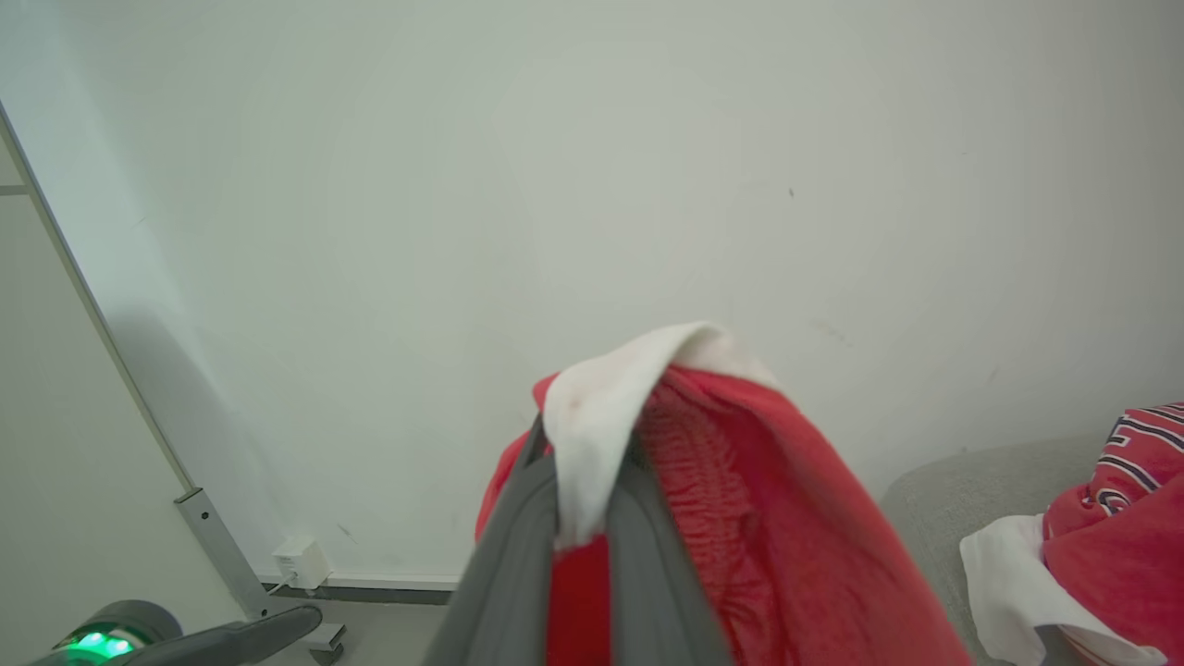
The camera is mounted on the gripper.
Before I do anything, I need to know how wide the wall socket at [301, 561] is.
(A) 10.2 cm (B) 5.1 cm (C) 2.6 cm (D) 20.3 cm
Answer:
A
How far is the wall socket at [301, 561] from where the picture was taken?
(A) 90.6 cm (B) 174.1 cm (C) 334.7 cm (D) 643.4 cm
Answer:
A
